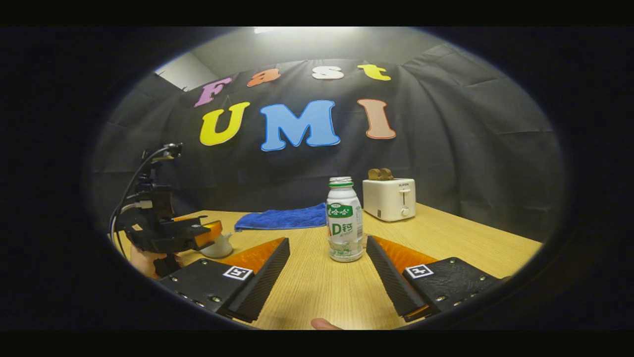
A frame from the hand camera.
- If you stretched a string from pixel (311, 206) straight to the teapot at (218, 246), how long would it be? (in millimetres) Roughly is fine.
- approximately 459 mm
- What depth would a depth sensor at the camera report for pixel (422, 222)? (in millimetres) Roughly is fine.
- approximately 351 mm
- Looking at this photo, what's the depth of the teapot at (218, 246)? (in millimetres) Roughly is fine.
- approximately 234 mm
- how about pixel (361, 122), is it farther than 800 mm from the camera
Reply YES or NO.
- NO
